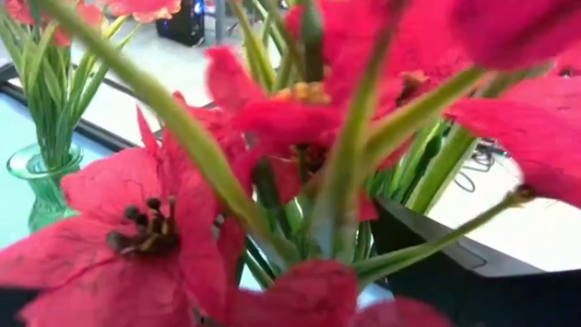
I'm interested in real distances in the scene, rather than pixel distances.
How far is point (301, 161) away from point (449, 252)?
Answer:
4.2cm
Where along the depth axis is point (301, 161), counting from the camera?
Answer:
8.4cm
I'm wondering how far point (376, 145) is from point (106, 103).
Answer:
63.4cm
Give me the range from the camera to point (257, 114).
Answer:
7.9cm
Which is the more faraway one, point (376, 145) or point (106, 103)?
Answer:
point (106, 103)
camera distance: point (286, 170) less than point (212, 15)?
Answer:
yes
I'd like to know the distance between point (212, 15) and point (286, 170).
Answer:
339.0cm
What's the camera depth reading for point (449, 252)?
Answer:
6.7cm
